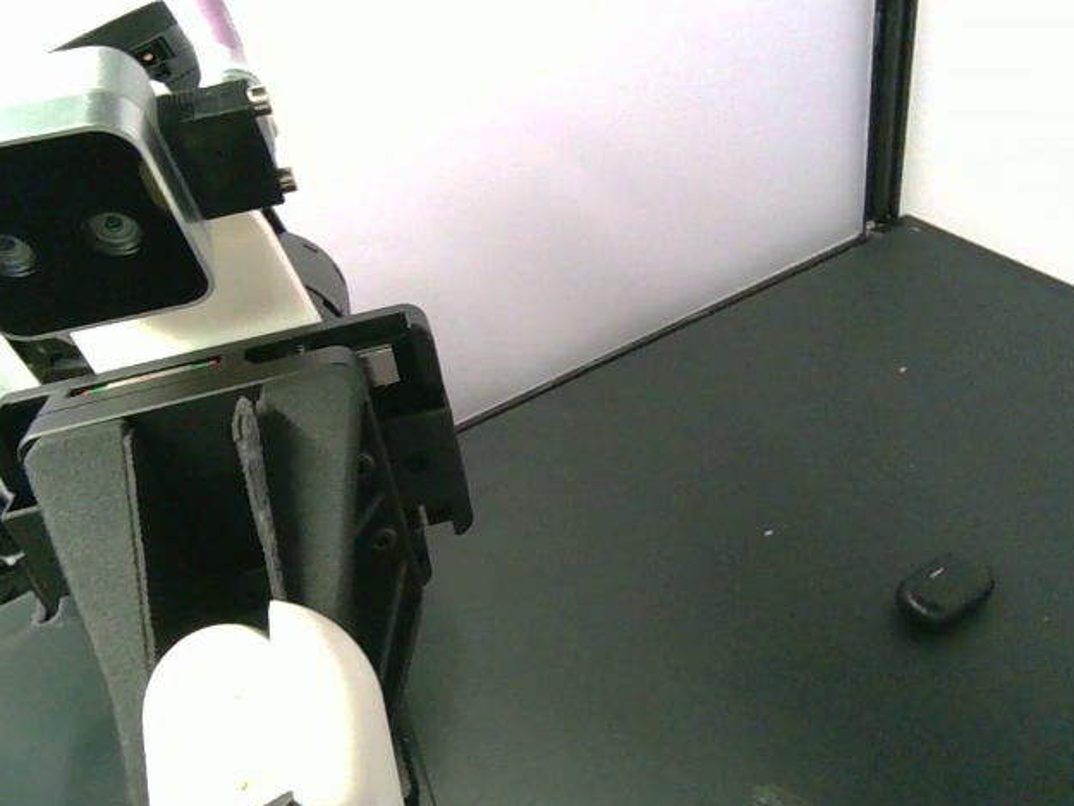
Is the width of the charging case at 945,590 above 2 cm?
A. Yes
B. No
A
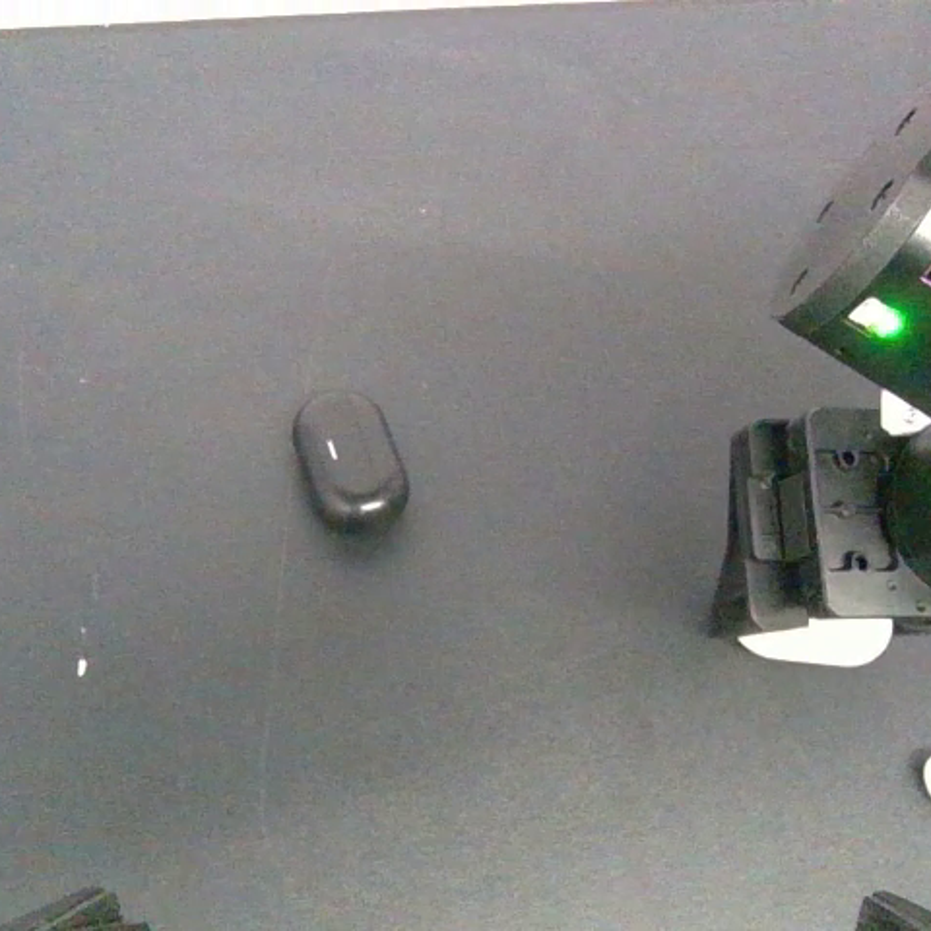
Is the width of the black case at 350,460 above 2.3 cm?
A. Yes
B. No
A
